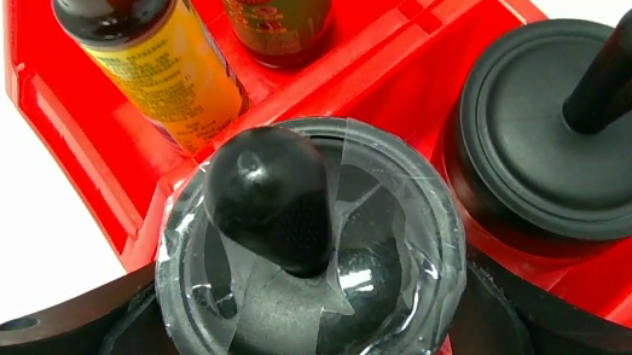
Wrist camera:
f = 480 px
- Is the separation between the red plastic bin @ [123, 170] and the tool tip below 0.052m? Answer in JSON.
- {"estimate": false}
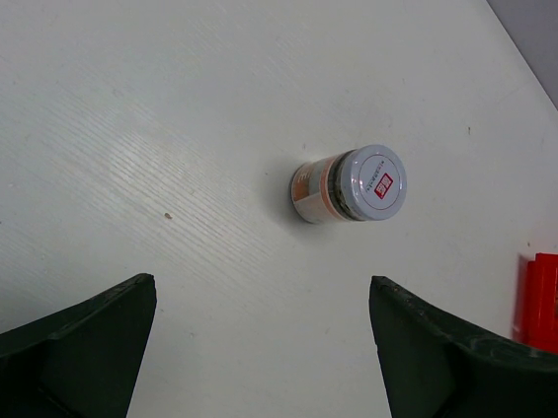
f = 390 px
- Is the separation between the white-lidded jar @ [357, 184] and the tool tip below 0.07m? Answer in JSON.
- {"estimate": false}
